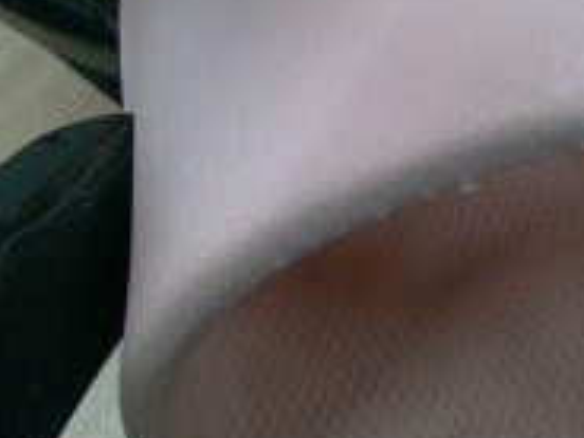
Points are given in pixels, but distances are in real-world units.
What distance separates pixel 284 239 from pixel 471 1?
0.024 meters

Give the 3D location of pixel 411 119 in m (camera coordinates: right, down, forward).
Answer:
(0.009, -0.008, 0.051)

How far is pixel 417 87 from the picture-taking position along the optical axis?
0.171ft

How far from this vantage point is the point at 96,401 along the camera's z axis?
0.236 metres

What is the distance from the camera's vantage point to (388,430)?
9.7 cm

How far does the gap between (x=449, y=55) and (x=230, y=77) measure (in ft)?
0.072

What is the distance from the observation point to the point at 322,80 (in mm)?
58

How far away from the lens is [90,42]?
0.141 metres

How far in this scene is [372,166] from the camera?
0.052m

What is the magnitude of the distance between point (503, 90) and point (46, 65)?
0.255 m

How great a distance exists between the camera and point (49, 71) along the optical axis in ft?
0.900

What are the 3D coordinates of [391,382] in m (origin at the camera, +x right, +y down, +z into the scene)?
(0.014, 0.023, 0.099)

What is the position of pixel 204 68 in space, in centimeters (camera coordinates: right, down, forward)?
(-0.8, -1.5, 6.8)

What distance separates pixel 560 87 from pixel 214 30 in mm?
36

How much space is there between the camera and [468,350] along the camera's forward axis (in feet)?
0.324

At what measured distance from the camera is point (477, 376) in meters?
0.097
